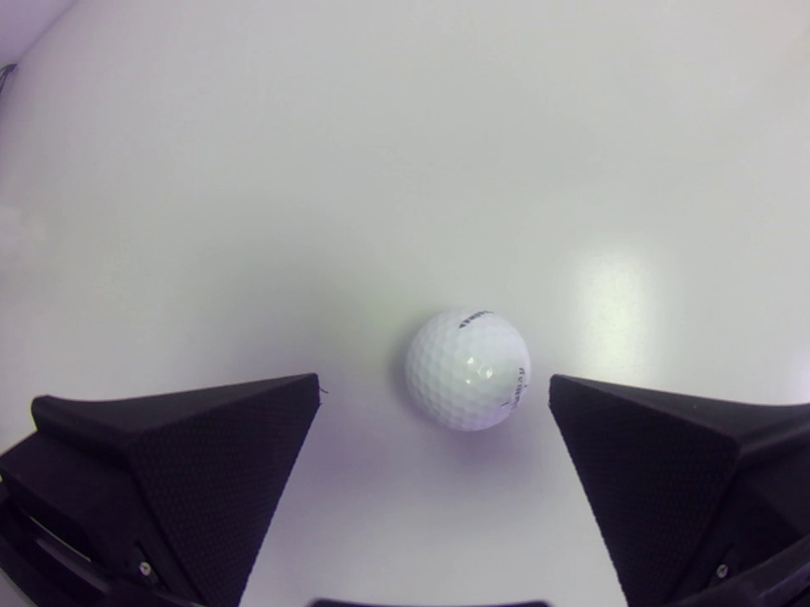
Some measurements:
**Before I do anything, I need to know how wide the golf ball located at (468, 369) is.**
4.1 cm

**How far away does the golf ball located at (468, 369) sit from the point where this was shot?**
11.4 cm

